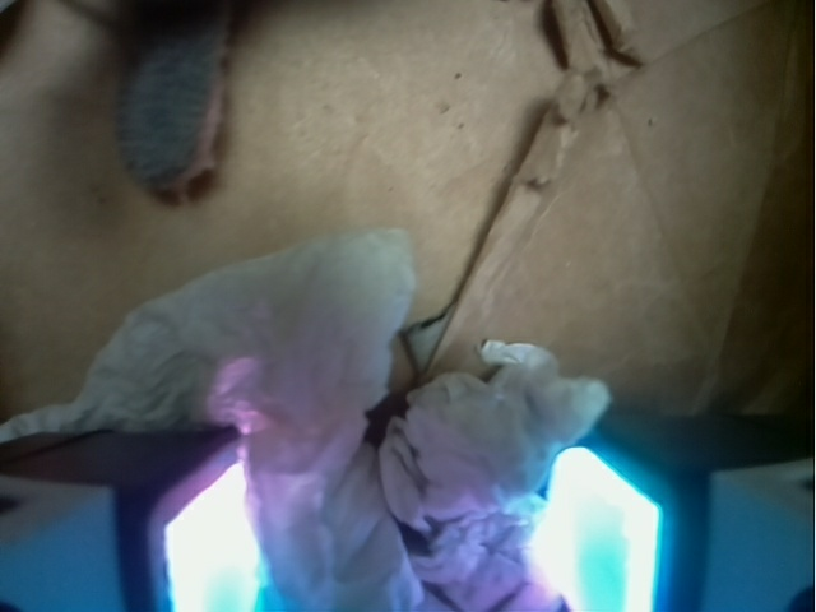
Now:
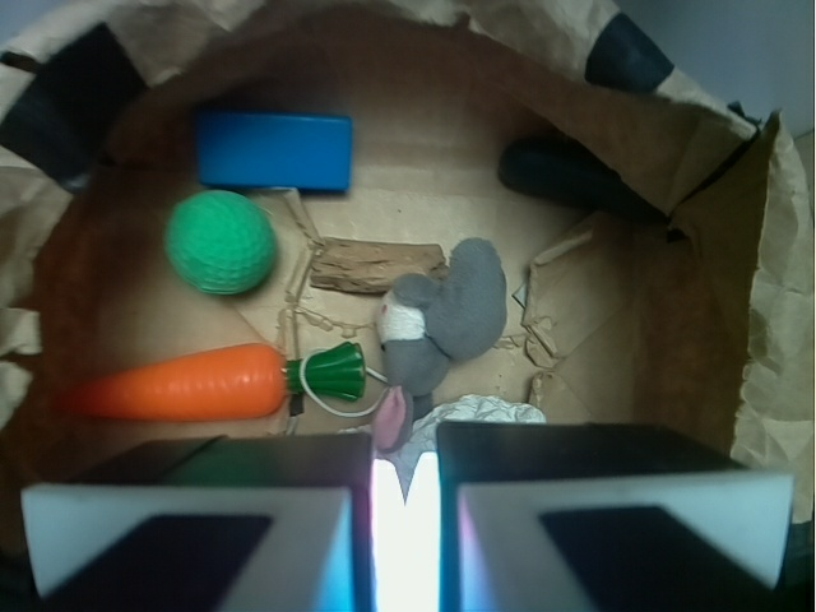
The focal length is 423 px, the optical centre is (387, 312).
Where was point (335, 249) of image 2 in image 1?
out of view
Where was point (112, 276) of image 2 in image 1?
out of view
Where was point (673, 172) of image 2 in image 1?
moved
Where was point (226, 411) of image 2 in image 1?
out of view
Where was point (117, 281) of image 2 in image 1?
out of view
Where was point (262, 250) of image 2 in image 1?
out of view
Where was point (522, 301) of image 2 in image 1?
out of view
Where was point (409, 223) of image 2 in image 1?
out of view
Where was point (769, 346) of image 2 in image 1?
out of view
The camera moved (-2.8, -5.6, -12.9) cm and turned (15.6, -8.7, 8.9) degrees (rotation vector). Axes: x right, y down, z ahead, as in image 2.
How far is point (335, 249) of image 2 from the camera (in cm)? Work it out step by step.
Same point in image 1: out of view, so can't triangulate
Estimated depth ≈ 17.8 cm
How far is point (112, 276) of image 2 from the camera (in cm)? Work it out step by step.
Same point in image 1: out of view, so can't triangulate
Estimated depth ≈ 18.1 cm
